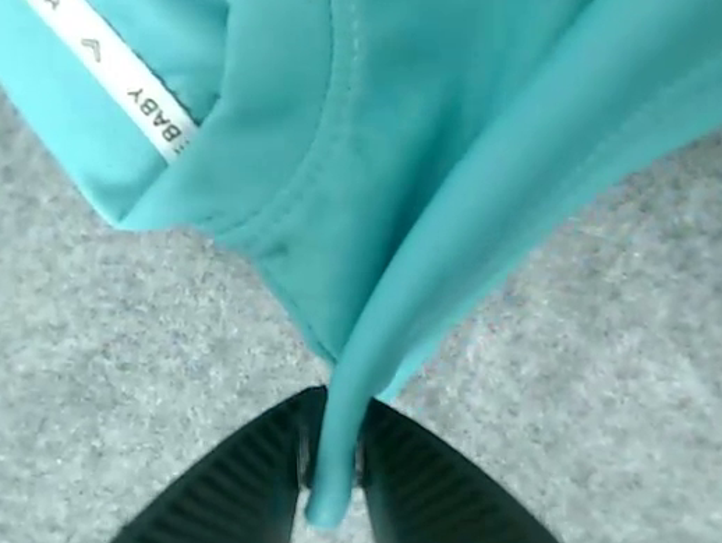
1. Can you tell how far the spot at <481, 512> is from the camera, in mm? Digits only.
95
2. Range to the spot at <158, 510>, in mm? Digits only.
93
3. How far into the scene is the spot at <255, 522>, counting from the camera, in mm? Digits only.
94
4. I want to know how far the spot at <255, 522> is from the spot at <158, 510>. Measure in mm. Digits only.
14
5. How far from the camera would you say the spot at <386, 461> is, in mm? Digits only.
112
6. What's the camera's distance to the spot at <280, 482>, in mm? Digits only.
105
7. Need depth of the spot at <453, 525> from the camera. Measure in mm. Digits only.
93
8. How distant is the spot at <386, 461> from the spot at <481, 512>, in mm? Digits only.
22
